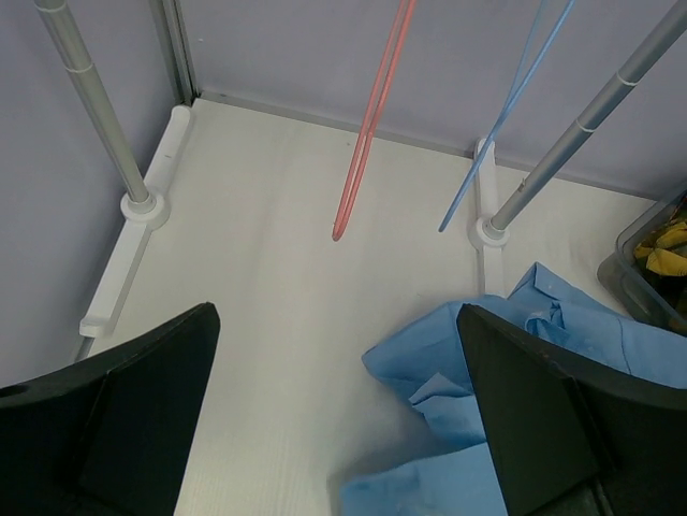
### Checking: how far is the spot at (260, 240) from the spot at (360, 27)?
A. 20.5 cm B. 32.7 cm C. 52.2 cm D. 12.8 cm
B

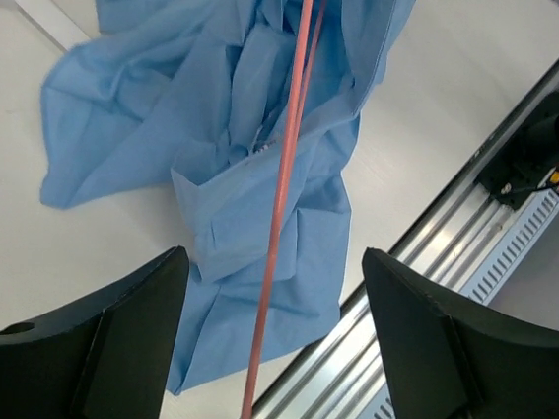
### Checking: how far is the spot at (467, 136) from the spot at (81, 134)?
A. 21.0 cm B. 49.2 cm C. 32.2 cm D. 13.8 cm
B

